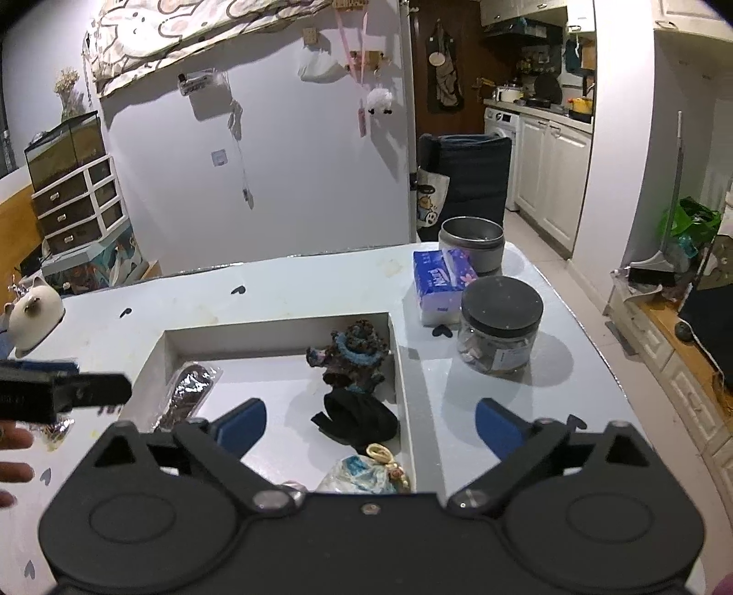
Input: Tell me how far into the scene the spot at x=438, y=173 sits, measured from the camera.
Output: 1.19 meters
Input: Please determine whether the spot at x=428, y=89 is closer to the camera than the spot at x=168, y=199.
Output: no
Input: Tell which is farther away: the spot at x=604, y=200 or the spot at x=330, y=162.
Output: the spot at x=604, y=200
